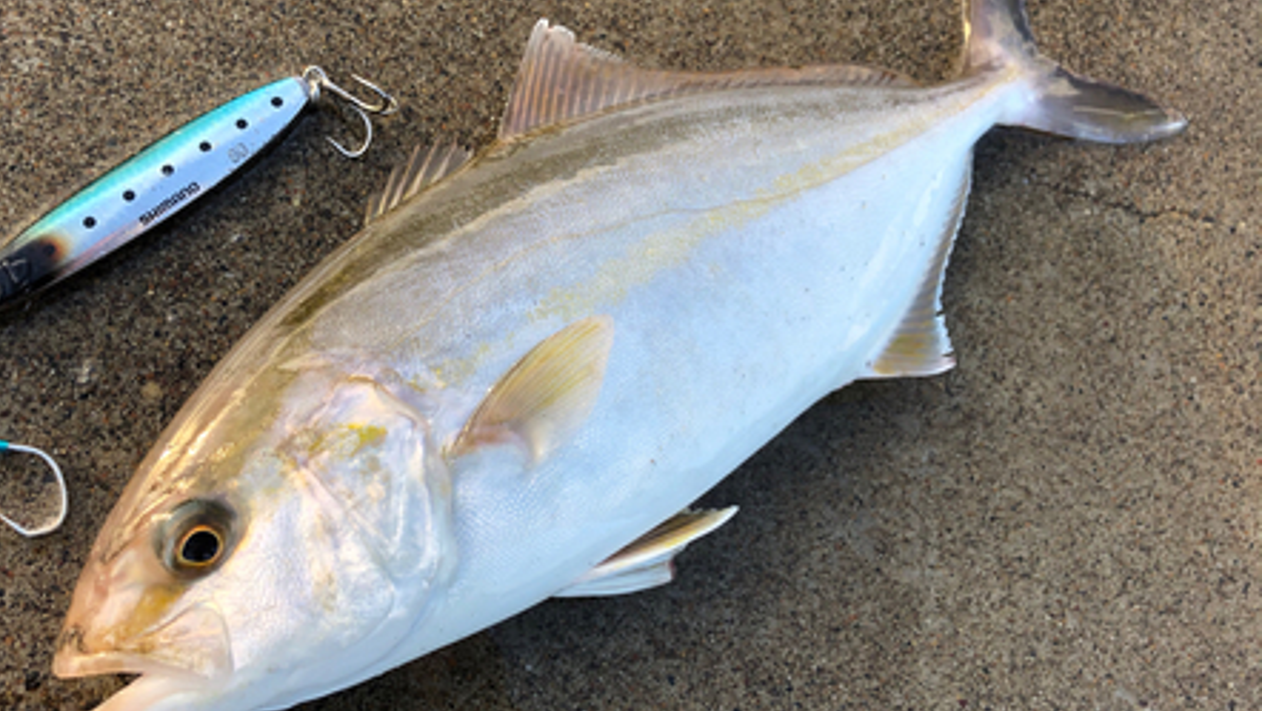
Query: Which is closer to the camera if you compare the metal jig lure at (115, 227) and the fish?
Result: Pretty sure it's the fish.
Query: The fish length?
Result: It's about 9.4 inches long.
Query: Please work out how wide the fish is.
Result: About 4.0 inches across.
